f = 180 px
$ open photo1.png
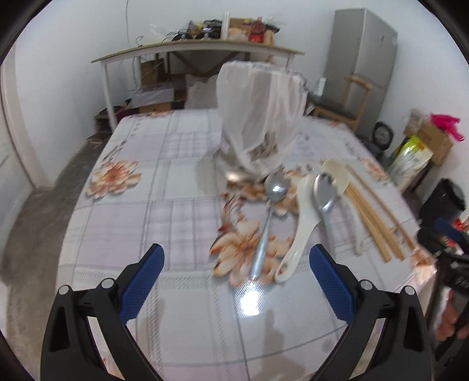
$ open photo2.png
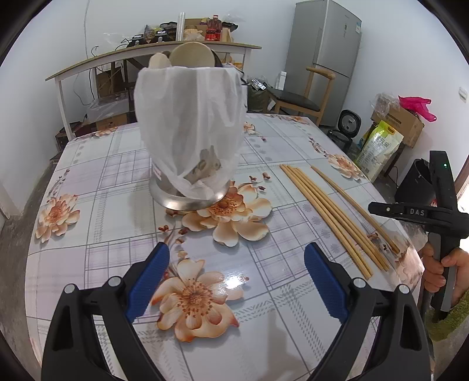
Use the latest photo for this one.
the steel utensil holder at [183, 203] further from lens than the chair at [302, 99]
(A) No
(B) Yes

A

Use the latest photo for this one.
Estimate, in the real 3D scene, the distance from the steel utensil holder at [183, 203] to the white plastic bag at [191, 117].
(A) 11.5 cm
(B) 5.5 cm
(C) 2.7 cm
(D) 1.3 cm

A

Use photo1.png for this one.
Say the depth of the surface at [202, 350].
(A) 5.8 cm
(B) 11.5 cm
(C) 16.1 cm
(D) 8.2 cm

B

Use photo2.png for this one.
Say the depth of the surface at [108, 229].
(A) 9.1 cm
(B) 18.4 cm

B

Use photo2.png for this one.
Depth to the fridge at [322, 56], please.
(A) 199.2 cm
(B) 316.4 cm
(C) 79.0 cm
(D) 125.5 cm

D

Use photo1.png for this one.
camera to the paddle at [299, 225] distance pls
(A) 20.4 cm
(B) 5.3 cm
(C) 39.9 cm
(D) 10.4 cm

A

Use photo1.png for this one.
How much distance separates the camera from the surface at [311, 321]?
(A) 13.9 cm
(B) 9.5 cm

A

